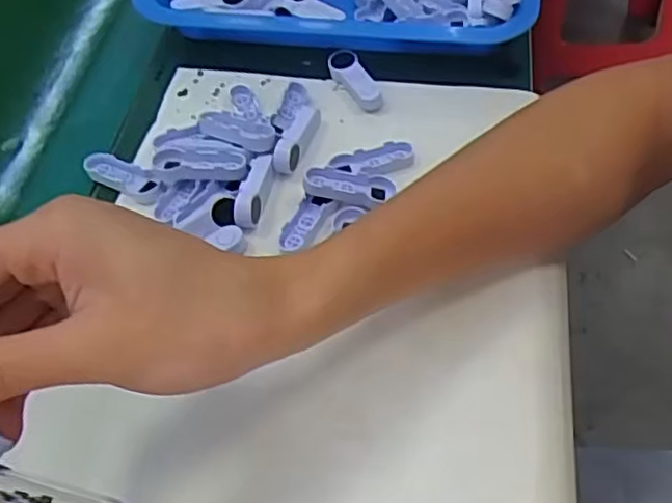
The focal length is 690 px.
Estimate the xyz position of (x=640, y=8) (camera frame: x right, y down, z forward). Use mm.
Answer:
(725, -581, 1590)

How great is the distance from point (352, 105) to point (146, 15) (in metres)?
0.144

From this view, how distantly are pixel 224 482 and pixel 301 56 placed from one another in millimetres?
281

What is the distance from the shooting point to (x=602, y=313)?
111.0 cm

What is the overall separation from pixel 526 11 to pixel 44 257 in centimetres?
31.7

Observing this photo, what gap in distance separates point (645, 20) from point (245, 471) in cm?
164.3

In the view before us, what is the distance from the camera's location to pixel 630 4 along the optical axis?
63.28 inches

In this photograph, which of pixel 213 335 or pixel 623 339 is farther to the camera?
pixel 623 339

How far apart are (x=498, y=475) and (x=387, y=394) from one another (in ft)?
0.198

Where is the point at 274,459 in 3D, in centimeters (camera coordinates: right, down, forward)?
(-2.6, 9.1, 30.7)

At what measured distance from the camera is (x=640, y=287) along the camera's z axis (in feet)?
3.649

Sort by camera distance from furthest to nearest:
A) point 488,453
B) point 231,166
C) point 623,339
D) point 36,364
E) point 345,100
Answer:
1. point 623,339
2. point 345,100
3. point 231,166
4. point 488,453
5. point 36,364

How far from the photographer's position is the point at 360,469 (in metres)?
0.295

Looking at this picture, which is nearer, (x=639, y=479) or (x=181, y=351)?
(x=181, y=351)

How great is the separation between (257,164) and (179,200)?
47 millimetres

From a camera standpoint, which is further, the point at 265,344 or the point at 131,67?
the point at 131,67

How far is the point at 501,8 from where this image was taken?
0.418 metres

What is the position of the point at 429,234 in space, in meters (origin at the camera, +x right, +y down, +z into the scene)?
(0.039, -0.007, 0.285)

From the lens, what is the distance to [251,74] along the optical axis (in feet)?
1.515

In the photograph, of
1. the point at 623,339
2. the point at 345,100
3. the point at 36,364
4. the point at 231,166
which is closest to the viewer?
the point at 36,364

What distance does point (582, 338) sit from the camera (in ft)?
3.638

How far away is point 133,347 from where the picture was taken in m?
0.234

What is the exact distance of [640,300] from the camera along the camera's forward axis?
1.109 meters
